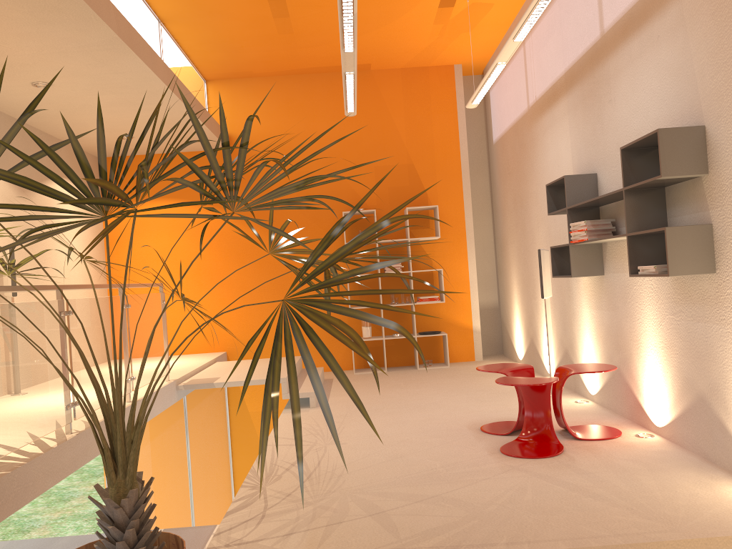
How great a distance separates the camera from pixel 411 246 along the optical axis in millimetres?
8190

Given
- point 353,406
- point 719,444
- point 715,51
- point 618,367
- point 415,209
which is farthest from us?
point 415,209

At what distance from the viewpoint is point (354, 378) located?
24.4ft

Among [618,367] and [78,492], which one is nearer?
[78,492]

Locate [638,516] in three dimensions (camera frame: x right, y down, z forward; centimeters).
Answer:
(123, 109, 286)

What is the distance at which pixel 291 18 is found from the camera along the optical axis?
645cm

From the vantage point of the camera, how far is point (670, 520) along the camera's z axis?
2798mm

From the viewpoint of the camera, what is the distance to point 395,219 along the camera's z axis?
1.97 m

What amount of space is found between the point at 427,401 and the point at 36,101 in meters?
4.27

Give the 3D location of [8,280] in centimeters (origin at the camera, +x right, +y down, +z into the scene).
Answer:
(-315, 5, 559)

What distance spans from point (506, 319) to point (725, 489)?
5.11 meters

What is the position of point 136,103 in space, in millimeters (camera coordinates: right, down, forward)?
(-2148, -1605, 5943)

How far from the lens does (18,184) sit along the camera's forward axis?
196 centimetres

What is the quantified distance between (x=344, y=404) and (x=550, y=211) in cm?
254

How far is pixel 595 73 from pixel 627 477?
2.97 meters

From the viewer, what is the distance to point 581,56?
503cm

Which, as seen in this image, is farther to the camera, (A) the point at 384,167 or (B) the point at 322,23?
(A) the point at 384,167

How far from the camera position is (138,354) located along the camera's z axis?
197 inches

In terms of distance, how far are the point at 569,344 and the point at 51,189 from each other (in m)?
4.85

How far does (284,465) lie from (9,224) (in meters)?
3.75

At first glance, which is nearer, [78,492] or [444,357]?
[78,492]

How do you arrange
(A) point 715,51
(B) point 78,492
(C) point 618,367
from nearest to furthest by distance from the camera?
(A) point 715,51
(B) point 78,492
(C) point 618,367

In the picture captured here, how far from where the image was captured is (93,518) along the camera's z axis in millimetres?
4005
